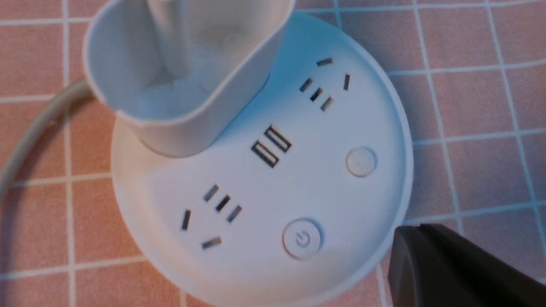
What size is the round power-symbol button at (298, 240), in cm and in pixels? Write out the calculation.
Physical size: about 1.5 cm
Edges: (284, 248), (319, 230)
Apparent size = sqrt((319 - 284)^2 + (248 - 230)^2) = 39 px
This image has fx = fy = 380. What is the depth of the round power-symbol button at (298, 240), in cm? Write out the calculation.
Depth = focal length * physical size / apparent size = 380 * 1.5 / 39 = 14.6 cm
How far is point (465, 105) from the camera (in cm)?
21.0
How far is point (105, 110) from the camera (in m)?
0.18
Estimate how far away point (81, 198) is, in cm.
17.3
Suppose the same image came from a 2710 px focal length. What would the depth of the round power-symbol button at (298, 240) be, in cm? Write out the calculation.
Depth = focal length * physical size / apparent size = 2710 * 1.5 / 39 = 104.2 cm
